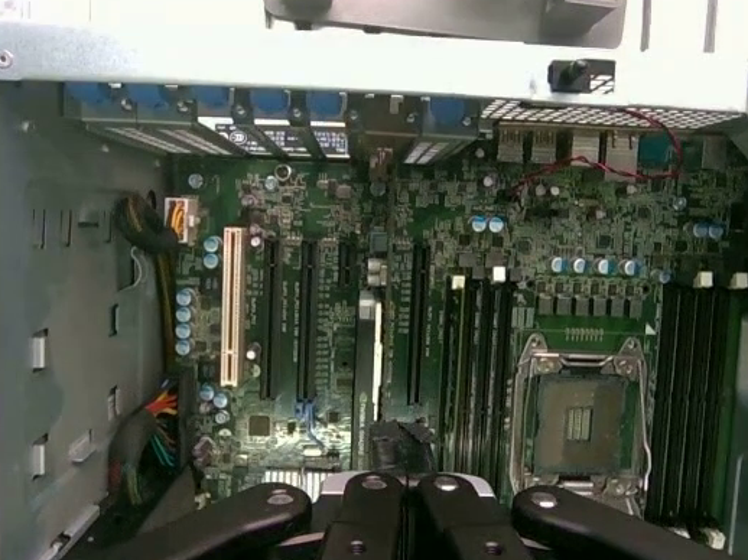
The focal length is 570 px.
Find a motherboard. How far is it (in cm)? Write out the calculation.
Location: (494, 299)
Endpoints: (175, 301), (728, 331)
Size in the image = √((728 − 175)² + (331 − 301)²) = 554 px
True size ≈ 31.2 cm
Depth = focal length × true size ÷ size in the image = 570 × 31.2 ÷ 554 = 32.1 cm
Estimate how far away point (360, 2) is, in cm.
32.5
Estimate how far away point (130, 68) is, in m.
0.16
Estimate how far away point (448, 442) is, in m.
0.32
